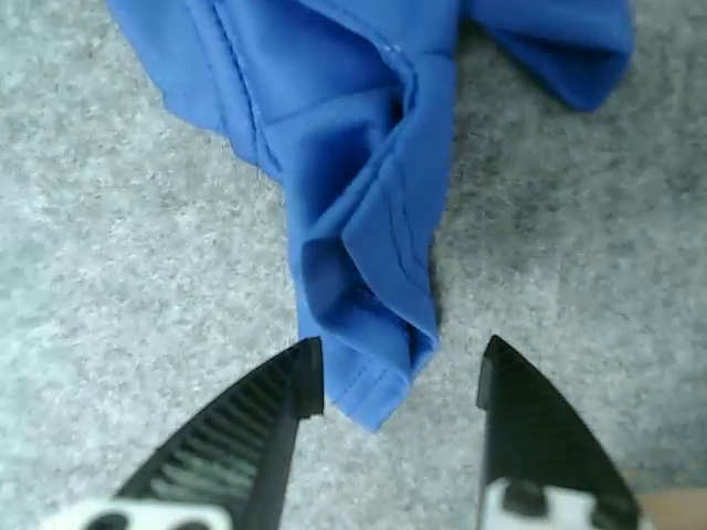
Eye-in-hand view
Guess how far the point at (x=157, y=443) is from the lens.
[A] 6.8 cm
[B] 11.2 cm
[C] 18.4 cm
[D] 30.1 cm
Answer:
C
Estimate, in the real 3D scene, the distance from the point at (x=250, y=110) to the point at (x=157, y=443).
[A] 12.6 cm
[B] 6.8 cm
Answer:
A
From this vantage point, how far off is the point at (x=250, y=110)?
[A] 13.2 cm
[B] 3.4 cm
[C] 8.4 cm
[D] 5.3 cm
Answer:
A
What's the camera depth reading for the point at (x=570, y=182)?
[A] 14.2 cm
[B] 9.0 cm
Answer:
A
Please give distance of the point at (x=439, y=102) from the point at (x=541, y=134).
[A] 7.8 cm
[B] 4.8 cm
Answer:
B
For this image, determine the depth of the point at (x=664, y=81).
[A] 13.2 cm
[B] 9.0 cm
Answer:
A
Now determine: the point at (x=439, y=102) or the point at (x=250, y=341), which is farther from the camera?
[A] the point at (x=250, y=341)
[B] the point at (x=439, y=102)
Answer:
A
